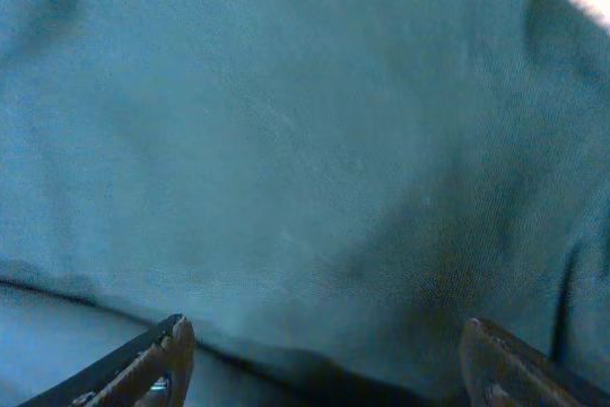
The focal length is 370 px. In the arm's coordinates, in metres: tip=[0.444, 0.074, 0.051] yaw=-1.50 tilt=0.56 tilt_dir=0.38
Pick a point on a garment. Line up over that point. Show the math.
Garment: at (333, 175)
Where the gripper would land: (353, 299)
Error right in the picture ~ -0.009 m
Error up in the picture ~ 0.053 m
Picture right, in the arm's axes = (cos(yaw), sin(yaw)) = (cos(-1.50), sin(-1.50)) = (0.071, -0.997)
Picture up, in the arm's axes = (-sin(yaw), cos(yaw)) = (0.997, 0.071)
Move = error right * picture right + error up * picture up = -0.009 * (0.071, -0.997) + 0.053 * (0.997, 0.071) = (0.052, 0.013) m
Goal = tip + move = (0.444, 0.074) + (0.052, 0.013) = (0.496, 0.087) m
Length of the move = sqrt(0.052**2 + 0.013**2) = 0.054 m
Lined up already (within 0.02 m)? 0.054 >= 0.02, so no
